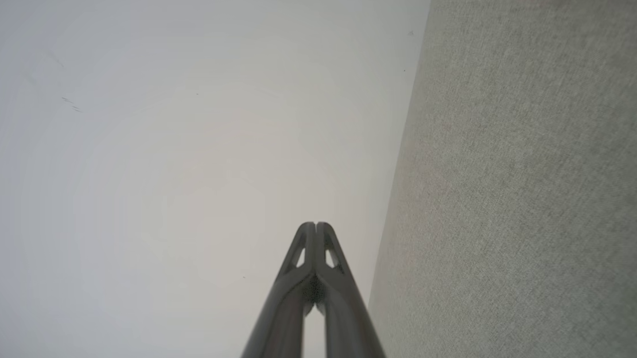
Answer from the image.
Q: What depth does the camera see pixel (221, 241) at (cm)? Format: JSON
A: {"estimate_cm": 61.7}
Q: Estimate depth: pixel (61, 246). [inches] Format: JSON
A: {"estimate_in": 23.1}
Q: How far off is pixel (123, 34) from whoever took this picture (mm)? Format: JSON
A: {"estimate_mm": 477}
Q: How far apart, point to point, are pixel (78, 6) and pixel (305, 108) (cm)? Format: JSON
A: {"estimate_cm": 42.3}
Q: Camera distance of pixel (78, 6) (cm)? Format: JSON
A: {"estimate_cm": 45.3}
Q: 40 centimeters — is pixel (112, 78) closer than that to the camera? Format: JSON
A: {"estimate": false}
